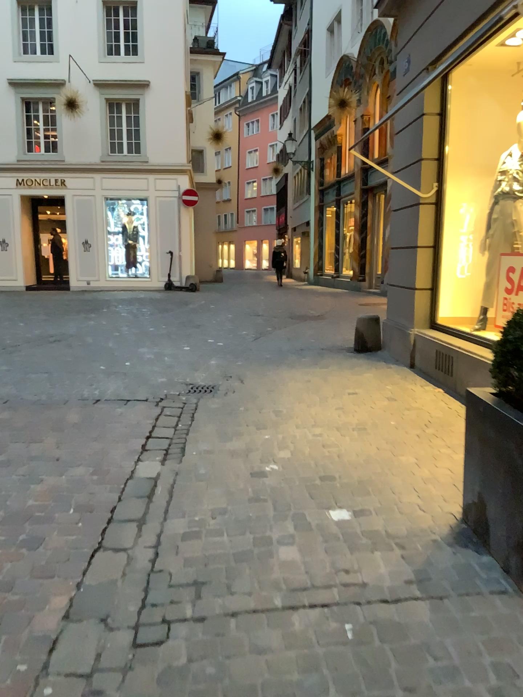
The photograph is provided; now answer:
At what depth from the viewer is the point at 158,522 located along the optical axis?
8.61 feet

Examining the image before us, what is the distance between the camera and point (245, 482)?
3.04 metres

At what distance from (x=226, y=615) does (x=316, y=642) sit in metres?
0.33

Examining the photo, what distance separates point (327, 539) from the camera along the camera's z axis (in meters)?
2.42

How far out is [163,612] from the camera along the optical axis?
1987mm

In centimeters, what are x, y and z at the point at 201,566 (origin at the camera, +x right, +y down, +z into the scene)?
(-23, 88, 226)

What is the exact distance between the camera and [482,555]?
2.26 metres

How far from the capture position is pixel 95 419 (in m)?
4.13

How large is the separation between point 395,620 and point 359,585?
218 millimetres

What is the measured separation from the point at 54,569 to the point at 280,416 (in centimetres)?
216

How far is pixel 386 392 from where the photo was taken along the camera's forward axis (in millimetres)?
4723

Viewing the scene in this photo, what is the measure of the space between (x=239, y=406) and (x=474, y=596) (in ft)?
8.64

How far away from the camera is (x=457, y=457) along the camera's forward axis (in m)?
3.30

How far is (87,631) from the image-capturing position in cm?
189

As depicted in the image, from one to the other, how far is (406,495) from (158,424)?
1.88 metres

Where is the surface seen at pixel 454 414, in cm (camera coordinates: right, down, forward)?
(139, 52, 414)

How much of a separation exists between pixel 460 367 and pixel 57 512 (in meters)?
3.38

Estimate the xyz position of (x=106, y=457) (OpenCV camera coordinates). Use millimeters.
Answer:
(-907, 686, 3410)
